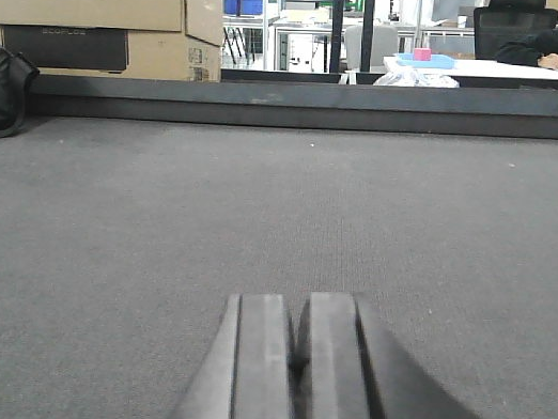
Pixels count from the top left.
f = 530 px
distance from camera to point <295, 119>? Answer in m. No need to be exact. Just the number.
0.95
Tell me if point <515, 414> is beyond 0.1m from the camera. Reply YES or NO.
YES.
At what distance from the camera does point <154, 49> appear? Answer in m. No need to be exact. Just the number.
0.96
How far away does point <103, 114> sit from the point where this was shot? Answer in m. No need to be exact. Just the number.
1.00
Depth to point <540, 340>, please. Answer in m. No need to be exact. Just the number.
0.38
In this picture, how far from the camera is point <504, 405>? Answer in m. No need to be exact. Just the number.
0.32
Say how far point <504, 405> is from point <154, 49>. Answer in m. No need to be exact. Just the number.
0.84
